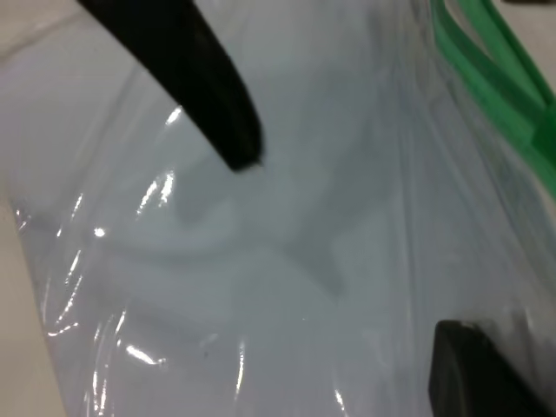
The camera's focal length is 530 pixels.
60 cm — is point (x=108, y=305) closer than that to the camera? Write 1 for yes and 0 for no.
1
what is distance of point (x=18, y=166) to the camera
26.9 cm
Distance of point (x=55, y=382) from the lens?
22.7 cm
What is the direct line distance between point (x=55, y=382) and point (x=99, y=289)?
4.2 cm
